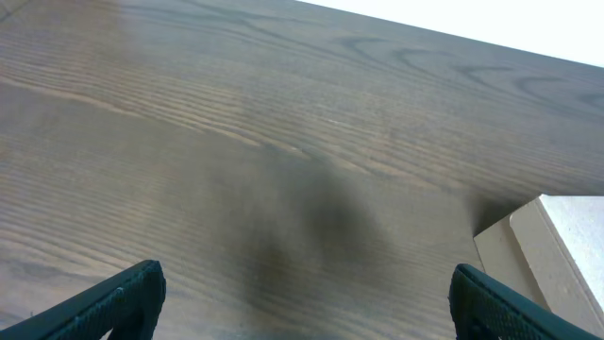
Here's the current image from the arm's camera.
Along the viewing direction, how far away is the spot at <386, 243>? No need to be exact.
324 mm
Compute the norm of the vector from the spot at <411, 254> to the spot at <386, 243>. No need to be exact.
28 mm
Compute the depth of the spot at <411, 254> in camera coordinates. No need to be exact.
320 mm
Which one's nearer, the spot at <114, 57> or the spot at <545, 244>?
The spot at <545, 244>
